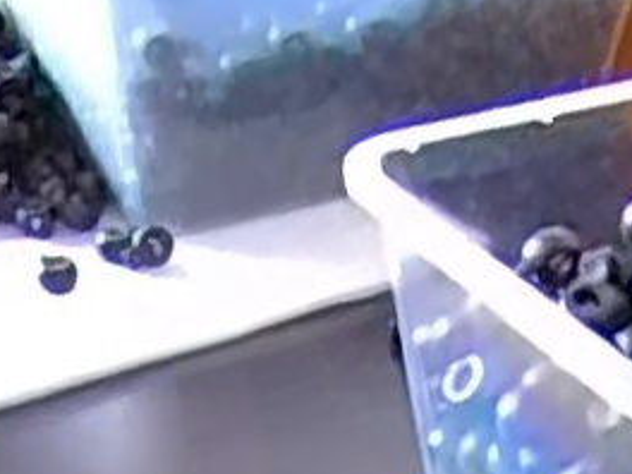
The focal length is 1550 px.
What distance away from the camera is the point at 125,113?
67.3 cm

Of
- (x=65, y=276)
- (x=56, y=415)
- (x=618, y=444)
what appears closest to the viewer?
(x=618, y=444)

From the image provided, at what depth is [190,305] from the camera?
2.130 ft

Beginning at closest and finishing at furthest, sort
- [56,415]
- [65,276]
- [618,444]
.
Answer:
[618,444] < [56,415] < [65,276]

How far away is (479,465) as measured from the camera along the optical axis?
0.429m

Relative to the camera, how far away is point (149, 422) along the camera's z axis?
1.943 ft

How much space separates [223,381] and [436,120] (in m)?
0.211

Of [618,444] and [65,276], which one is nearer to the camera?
[618,444]

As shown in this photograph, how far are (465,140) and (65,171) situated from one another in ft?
1.004

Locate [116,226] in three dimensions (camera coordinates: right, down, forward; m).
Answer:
(-0.088, -0.005, 0.679)

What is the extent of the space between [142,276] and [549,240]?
25.3 cm

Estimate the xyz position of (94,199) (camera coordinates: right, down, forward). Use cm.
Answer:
(-10.3, -1.7, 71.5)

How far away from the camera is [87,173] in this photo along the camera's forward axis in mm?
714

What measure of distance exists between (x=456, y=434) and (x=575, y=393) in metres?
0.071

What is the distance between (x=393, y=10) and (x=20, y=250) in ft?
0.672

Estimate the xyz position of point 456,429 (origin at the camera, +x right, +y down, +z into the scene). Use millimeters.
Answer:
(39, 54, 438)

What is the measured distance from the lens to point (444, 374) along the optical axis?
0.433 meters

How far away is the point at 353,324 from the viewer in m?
0.647

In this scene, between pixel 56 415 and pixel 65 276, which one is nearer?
pixel 56 415

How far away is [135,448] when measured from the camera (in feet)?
1.905

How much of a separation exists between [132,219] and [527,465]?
0.330 m

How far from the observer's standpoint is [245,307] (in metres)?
0.651
